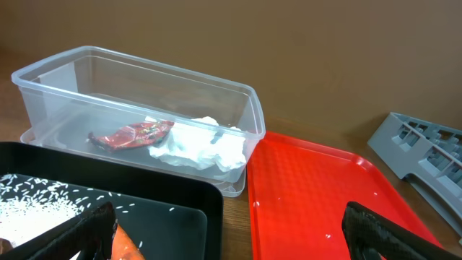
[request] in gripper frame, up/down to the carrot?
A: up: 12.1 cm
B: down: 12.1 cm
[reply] B
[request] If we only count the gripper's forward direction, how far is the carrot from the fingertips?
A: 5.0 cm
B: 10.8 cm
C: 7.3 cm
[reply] C
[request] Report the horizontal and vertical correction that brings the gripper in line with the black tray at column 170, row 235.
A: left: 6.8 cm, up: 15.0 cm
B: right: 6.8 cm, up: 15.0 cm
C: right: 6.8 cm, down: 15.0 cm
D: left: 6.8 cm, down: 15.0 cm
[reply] D
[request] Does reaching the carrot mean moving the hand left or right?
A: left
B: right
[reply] A
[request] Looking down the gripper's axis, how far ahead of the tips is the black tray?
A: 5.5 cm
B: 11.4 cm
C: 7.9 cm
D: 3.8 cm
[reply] B
